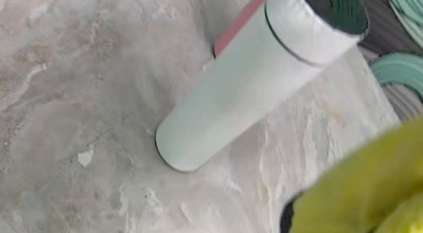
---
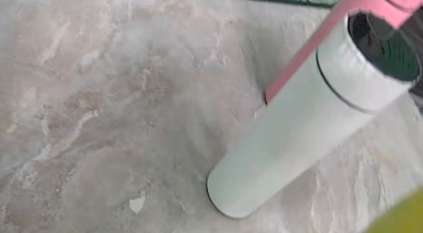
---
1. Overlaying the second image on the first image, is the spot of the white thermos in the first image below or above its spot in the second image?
Above
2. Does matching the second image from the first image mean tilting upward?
Yes
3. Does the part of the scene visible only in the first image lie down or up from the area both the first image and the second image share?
Down
